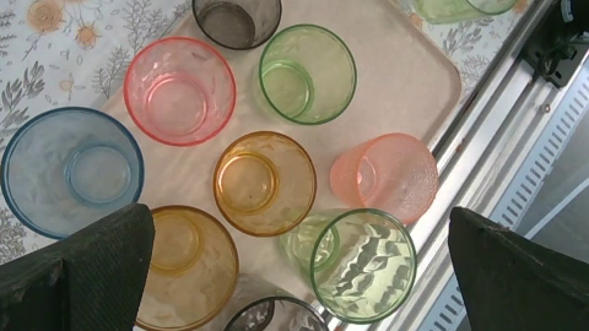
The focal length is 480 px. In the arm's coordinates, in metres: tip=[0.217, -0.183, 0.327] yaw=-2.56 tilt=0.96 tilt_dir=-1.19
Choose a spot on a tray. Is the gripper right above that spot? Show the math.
Tray: pixel (406, 83)
Where the gripper would land: (223, 197)
Gap right in the image ≈ 0.204 m
Gap up in the image ≈ 0.117 m
Image right, in the arm's axes = (cos(yaw), sin(yaw)) = (cos(-2.56), sin(-2.56)) = (-0.836, -0.549)
Image up, in the arm's axes = (-sin(yaw), cos(yaw)) = (0.549, -0.836)
Move = gap right * image right + gap up * image up = 0.204 * (-0.836, -0.549) + 0.117 * (0.549, -0.836) = (-0.106, -0.210) m
New position = tip + move = (0.217, -0.183) + (-0.106, -0.210) = (0.111, -0.393) m
Distance to move = sqrt((-0.106)^2 + (-0.210)^2) = 0.235 m
Lined up (within 0.02 m)? 0.235 >= 0.02, so no
